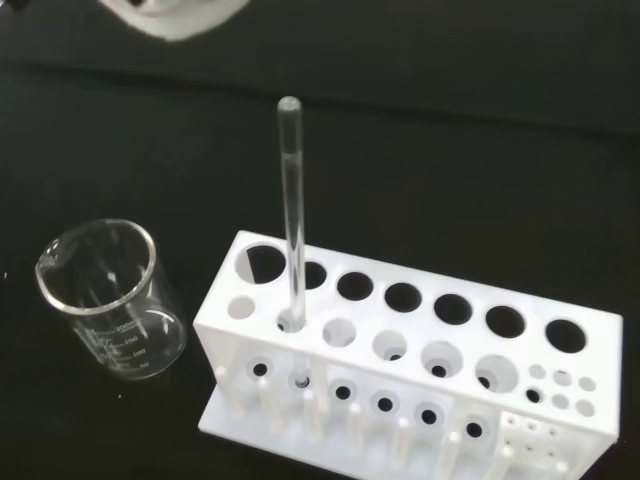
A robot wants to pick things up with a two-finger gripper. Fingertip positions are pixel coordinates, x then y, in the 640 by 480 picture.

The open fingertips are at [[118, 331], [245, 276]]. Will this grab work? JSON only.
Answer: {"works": false, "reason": "finger_hits_object"}

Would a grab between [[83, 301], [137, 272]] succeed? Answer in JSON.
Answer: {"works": false, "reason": "too_narrow"}

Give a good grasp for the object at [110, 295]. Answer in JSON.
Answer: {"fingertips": [[43, 328], [176, 253]]}

